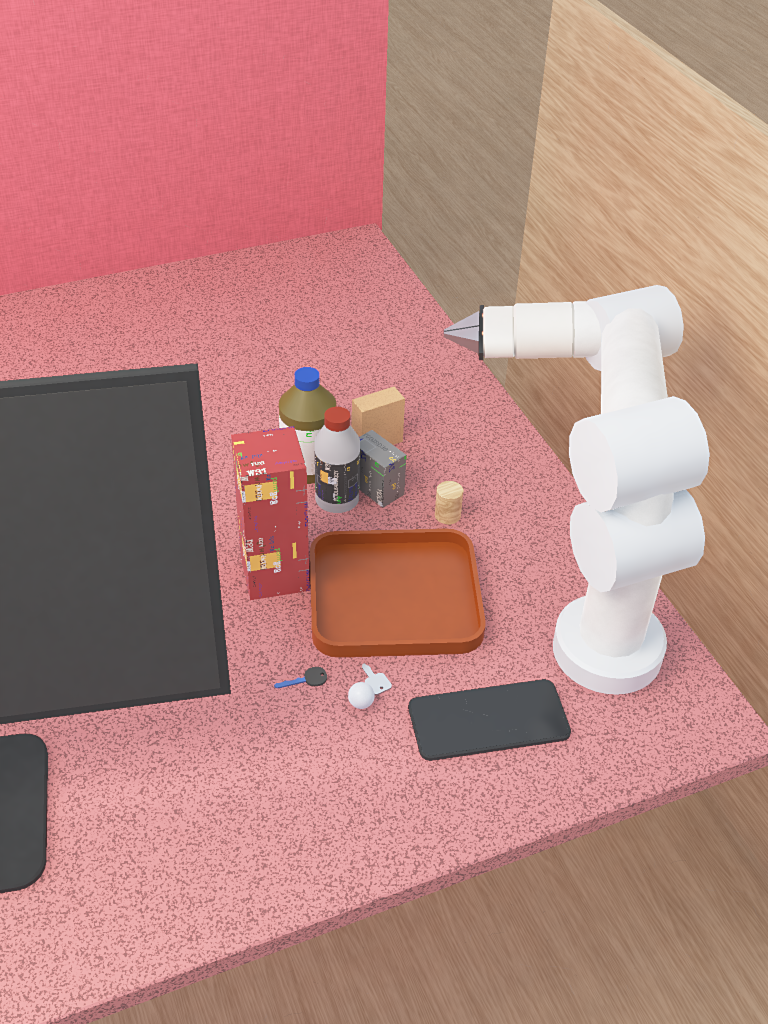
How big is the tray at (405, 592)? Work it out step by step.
Physical span ≈ 19.1 cm
Endpoints: (311, 595), (480, 590)
Span in the image = sqrt((480 - 311)^2 + (595 - 590)^2) = 169 px
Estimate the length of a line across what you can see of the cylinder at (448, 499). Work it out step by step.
Physical span ≈ 5.1 cm
Endpoints: (447, 523), (450, 481)
Span in the image = sqrt((450 - 447)^2 + (523 - 481)^2) = 42 px
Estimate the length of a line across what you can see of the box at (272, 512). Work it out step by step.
Physical span ≈ 7.4 cm
Endpoints: (237, 515), (307, 510)
Span in the image = sqrt((307 - 237)^2 + (515 - 510)^2) = 70 px
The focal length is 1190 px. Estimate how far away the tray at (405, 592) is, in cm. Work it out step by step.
Depth = focal length * physical span / span in the image = 1190 * 19.1 / 169 = 134.5 cm
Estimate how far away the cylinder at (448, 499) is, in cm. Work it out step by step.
Depth = focal length * physical span / span in the image = 1190 * 5.1 / 42 = 144.5 cm
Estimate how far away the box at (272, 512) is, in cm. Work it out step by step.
Depth = focal length * physical span / span in the image = 1190 * 7.4 / 70 = 125.8 cm
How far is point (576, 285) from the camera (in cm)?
196.8
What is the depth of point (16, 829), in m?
1.112
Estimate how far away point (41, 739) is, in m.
1.186
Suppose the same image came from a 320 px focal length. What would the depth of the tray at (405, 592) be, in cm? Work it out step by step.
Depth = focal length * physical span / span in the image = 320 * 19.1 / 169 = 36.2 cm
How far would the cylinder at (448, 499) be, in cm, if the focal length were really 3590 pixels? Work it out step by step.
Depth = focal length * physical span / span in the image = 3590 * 5.1 / 42 = 435.9 cm
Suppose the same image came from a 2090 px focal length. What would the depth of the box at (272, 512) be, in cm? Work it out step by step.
Depth = focal length * physical span / span in the image = 2090 * 7.4 / 70 = 220.9 cm
